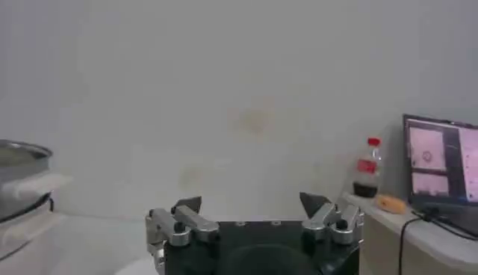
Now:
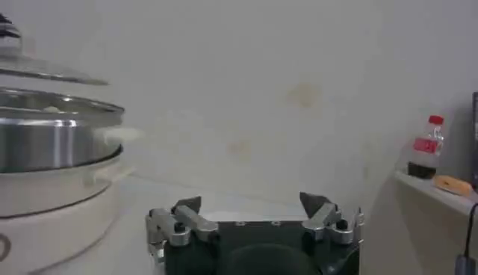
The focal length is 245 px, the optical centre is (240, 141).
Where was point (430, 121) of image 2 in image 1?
[369, 143]
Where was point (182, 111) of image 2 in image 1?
[128, 145]
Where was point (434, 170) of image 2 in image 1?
[375, 188]
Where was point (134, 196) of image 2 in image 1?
[73, 241]
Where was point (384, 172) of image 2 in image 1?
[333, 194]
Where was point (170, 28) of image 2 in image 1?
[113, 61]
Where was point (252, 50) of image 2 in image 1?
[198, 81]
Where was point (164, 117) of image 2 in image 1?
[109, 152]
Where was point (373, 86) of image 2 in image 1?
[315, 112]
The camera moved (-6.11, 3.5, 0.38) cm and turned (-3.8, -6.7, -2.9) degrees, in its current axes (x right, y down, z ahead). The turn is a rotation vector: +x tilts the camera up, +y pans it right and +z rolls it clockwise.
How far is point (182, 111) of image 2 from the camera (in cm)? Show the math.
Same point in image 1: (128, 145)
Lens distortion: small
Corrected for the turn = (128, 145) rotated by (3.8, 6.7, 2.9) degrees = (161, 124)
Disparity in x = 161 - 182 = -21 px
Pixels from centre = 161 - 240 = -79 px
Depth = (focal length * move right - pixels from centre * move ahead) / disparity = (245 * (-6.11) - (-79) * 0.38) / (-21) = (-1496.95 - (-30.02)) / (-21) = -1466.93 / (-21) = 69.9 cm
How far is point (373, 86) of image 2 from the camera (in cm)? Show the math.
Same point in image 1: (315, 112)
Lens distortion: small
Corrected for the turn = (315, 112) rotated by (3.8, 6.7, 2.9) degrees = (350, 98)
Disparity in x = 350 - 373 = -23 px
Pixels from centre = 350 - 240 = 110 px
Depth = (focal length * move right - pixels from centre * move ahead) / disparity = (245 * (-6.11) - 110 * 0.38) / (-23) = (-1496.95 - 41.8) / (-23) = -1538.75 / (-23) = 66.9 cm
